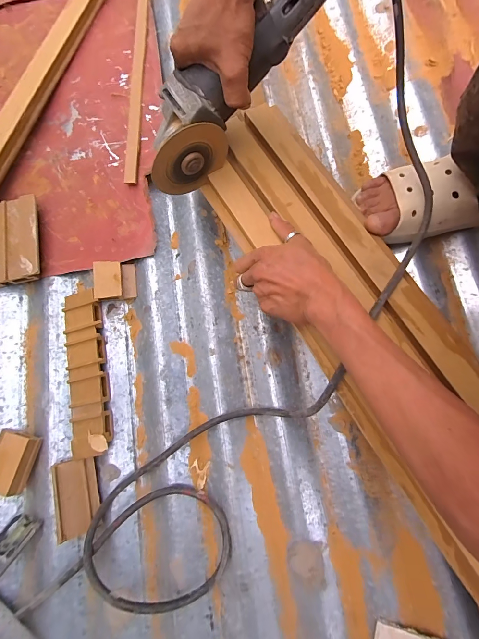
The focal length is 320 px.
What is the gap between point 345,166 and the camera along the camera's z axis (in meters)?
0.471

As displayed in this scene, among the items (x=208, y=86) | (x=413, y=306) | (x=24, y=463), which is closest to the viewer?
(x=208, y=86)

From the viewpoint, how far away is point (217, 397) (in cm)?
42.7

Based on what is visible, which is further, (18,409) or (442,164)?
(18,409)

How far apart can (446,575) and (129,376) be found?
452mm

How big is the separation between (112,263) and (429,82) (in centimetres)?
59.0

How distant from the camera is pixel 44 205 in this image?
1.605 feet

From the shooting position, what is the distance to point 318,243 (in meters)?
0.393

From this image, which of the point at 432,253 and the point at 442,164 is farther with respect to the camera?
the point at 432,253

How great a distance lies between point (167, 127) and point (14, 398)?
0.414 meters

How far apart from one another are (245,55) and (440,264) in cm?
36.7

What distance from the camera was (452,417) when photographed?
231 mm

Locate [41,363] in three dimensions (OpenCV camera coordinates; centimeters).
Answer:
(-27.5, 5.8, 45.3)

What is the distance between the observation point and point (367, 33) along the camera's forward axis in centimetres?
50.8

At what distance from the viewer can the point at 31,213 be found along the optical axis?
46.4cm

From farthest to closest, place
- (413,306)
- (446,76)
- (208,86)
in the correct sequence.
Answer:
(446,76) > (413,306) > (208,86)

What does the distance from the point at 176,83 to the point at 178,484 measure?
0.469 metres

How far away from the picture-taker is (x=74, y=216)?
1.588ft

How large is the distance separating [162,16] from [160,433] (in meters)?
0.727

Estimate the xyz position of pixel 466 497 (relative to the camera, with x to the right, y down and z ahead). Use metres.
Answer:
(0.143, 0.110, 0.207)

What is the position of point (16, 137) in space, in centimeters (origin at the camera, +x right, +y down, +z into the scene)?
(-34.7, -28.6, 47.3)

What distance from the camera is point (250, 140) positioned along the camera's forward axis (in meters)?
0.419

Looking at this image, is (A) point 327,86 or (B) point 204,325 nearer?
(B) point 204,325
